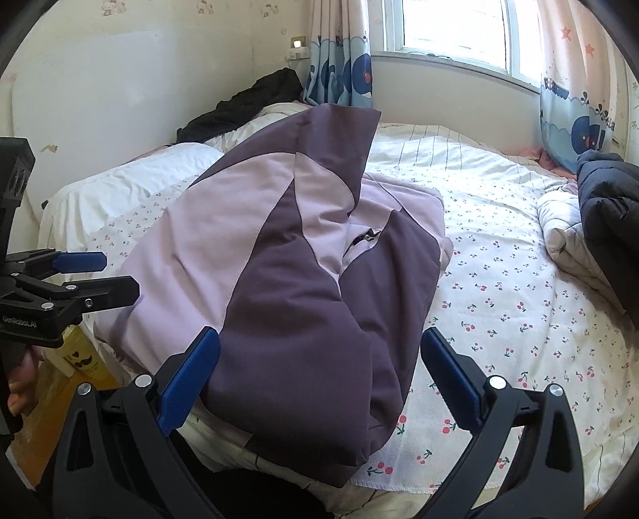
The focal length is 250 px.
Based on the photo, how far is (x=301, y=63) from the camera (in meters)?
1.133

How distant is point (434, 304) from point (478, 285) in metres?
0.096

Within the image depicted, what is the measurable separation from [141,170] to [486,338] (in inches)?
33.19

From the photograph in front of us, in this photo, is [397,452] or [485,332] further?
[485,332]

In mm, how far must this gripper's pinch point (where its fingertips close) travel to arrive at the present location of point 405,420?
142

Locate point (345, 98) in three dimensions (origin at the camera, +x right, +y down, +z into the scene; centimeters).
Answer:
(14.5, -86.3, 110.0)

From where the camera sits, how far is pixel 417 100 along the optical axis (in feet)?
3.498

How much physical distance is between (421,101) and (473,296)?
4.110ft

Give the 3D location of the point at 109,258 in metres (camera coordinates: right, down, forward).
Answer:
(-0.386, -0.003, 0.335)

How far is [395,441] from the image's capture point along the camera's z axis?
0.536ft

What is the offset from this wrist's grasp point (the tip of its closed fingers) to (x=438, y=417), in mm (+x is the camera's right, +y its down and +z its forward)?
(111, 110, 46)

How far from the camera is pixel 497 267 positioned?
341mm

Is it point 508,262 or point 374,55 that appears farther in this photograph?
point 374,55

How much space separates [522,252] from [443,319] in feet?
0.906

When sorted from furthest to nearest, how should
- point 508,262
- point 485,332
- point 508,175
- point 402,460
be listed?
1. point 508,175
2. point 508,262
3. point 485,332
4. point 402,460

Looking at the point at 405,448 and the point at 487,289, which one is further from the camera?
the point at 487,289

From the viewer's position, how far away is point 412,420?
178 mm

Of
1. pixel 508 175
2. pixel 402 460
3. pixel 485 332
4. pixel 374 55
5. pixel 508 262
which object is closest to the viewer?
pixel 402 460

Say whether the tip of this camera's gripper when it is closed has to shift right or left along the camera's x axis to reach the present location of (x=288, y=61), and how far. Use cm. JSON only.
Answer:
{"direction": "left", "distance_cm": 17.9}

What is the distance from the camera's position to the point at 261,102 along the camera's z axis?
1017mm

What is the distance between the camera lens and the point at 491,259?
358mm

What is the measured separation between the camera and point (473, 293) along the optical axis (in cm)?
30.0

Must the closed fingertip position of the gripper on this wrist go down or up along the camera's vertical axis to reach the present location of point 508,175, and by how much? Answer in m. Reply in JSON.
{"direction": "up", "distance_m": 0.353}

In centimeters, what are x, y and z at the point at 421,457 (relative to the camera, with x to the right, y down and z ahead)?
(9.0, 17.0, 14.7)

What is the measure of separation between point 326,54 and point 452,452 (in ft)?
5.015

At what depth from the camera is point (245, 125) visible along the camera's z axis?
2.948 feet

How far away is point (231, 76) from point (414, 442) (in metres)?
1.418
